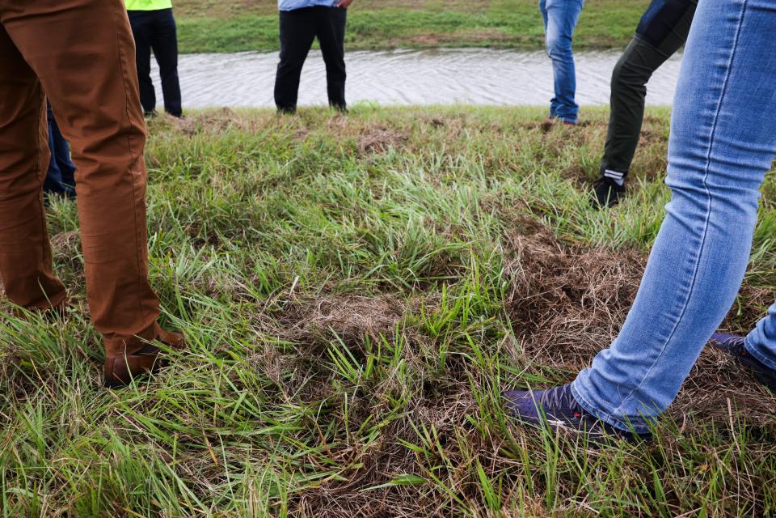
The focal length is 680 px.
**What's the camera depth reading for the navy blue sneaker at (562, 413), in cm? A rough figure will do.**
Maybe 123 centimetres.

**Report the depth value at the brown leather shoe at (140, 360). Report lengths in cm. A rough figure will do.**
Roughly 138 centimetres from the viewpoint.

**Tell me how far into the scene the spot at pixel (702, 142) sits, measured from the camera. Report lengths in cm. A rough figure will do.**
Maybe 109 centimetres.

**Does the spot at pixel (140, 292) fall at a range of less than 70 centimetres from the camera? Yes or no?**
No.

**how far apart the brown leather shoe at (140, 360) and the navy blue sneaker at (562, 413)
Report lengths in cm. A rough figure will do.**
My estimate is 84 centimetres.

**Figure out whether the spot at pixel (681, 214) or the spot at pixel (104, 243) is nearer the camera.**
The spot at pixel (681, 214) is nearer the lens.

